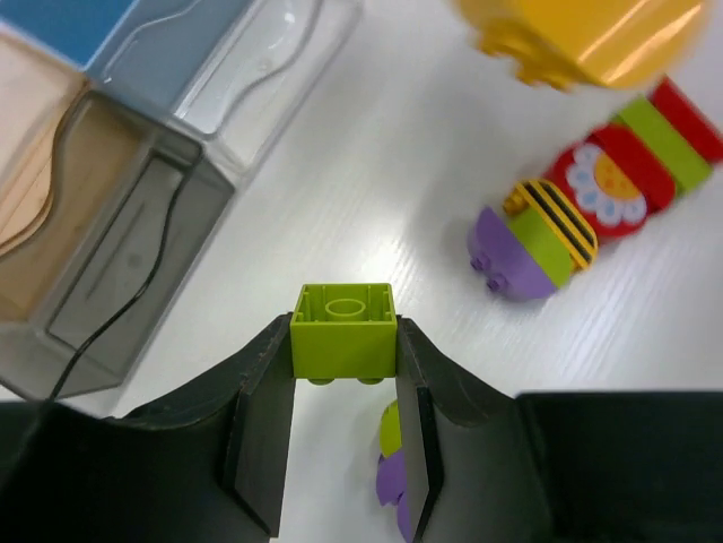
Q: What's the lime-green brick at (342, 322)'s width?
A: 0.031 m
Q: Tell me the distance from the viewpoint to the purple half-round at (513, 274).
A: 0.250 m
Q: Does the purple half-round at (513, 274) measure less than 0.05 m from side to side? Yes or no?
A: yes
Q: Before I go further, how long is the purple half-round at (513, 274)?
A: 0.052 m
